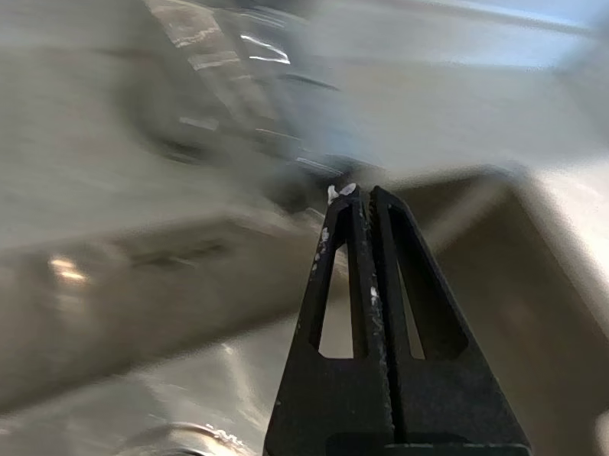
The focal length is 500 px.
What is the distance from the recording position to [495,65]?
0.464 metres

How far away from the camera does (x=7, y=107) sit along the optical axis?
0.726 ft

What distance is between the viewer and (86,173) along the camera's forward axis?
0.734 ft

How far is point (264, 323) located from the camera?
17.24 inches

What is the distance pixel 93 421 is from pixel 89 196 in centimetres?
21.8

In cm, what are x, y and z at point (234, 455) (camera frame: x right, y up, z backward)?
(-5.4, -17.8, -39.0)

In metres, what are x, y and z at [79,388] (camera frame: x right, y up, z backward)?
(-0.160, -0.115, -0.360)

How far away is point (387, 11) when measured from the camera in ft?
1.133

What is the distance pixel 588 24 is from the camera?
0.479 meters

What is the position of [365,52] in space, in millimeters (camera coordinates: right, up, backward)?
(45, 130, -366)

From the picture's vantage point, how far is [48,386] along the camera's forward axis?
32.9cm

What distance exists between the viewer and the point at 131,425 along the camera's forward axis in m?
0.372

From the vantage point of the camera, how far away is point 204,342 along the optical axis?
1.340 feet
